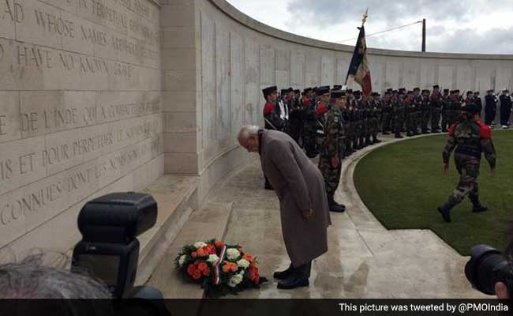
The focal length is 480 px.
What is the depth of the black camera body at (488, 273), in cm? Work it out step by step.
Opposite edges: (487, 245), (487, 295)
Physical size ~ 17.1 cm
Size in the image = 295 - 245 = 50 px
Depth = focal length * physical size / size in the image = 480 * 17.1 / 50 = 164.2 cm
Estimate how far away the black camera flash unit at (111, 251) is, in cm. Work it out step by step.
Opposite edges: (118, 191), (118, 298)
Physical size ~ 31.4 cm
Size in the image = 298 - 191 = 107 px
Depth = focal length * physical size / size in the image = 480 * 31.4 / 107 = 140.9 cm
